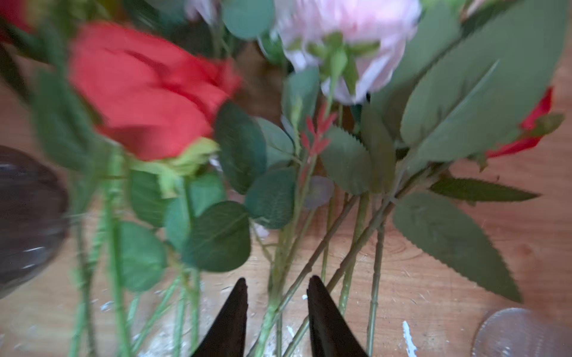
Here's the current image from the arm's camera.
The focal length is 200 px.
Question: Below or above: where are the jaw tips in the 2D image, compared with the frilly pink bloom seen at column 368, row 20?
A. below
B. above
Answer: A.

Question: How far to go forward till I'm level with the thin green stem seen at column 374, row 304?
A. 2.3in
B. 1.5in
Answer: B.

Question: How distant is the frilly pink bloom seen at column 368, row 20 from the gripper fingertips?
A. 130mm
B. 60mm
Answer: A.

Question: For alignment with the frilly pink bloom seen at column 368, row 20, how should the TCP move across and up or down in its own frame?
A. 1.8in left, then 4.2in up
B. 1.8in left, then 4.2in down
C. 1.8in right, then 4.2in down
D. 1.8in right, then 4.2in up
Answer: D.

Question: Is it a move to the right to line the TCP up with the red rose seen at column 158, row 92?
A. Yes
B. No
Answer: B.

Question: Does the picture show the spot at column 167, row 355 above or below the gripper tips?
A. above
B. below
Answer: B.

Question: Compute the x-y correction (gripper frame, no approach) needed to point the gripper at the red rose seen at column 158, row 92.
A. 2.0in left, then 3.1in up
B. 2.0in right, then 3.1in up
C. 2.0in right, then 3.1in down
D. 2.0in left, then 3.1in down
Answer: A.

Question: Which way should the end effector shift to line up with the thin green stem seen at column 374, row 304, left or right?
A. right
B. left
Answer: A.

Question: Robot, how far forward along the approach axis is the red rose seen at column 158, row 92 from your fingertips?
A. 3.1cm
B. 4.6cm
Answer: A.

